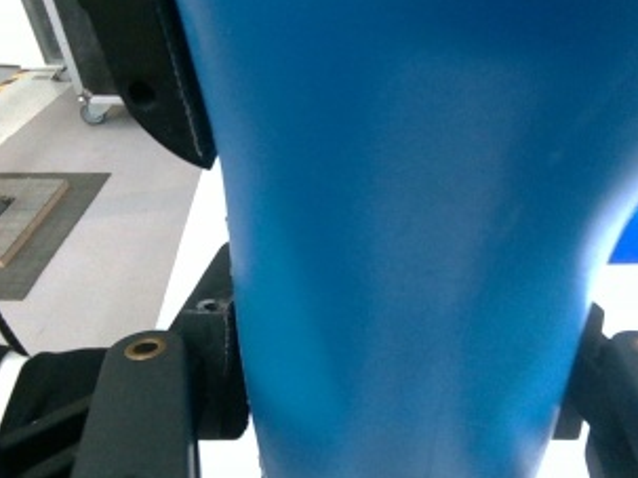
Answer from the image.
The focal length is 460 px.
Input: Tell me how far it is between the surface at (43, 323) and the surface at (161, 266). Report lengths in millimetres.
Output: 300
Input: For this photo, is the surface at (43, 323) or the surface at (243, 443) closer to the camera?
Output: surface at (243, 443)
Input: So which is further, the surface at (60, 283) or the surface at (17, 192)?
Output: surface at (17, 192)
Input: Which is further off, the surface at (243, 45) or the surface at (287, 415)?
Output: surface at (287, 415)
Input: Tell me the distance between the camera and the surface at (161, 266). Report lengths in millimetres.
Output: 1230
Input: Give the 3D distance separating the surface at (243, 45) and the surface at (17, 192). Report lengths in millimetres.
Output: 1722
